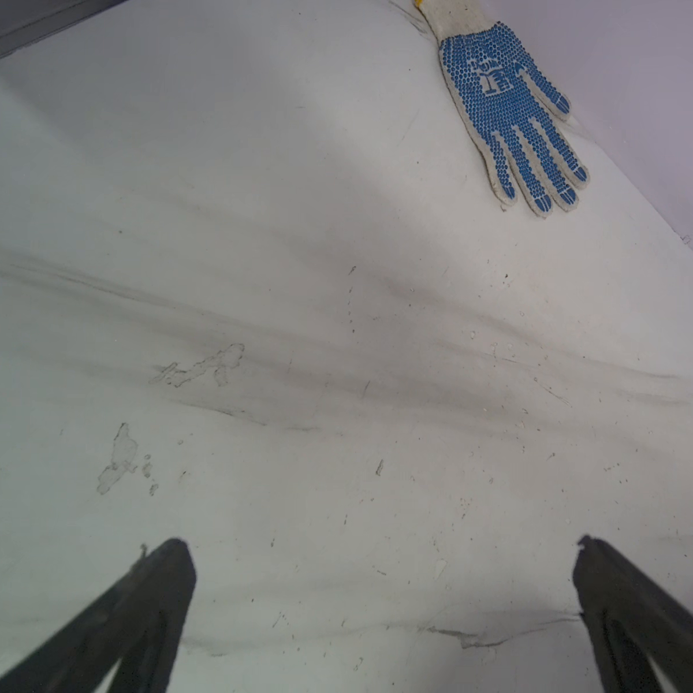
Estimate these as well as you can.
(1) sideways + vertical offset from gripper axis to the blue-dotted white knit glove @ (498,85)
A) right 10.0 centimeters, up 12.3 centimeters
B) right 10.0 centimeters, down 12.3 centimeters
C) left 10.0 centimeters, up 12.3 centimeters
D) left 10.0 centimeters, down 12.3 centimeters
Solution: A
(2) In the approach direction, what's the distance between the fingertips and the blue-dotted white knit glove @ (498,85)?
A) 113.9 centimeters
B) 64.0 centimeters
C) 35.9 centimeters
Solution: C
